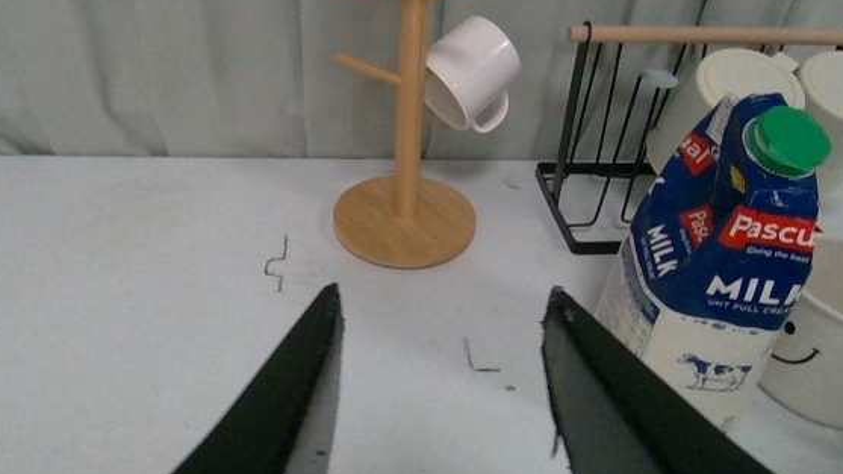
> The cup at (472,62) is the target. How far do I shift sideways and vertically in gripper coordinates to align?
6.6 centimetres right, 9.6 centimetres down
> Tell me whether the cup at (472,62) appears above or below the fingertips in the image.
above
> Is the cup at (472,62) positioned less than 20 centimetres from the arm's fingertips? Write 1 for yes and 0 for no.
0
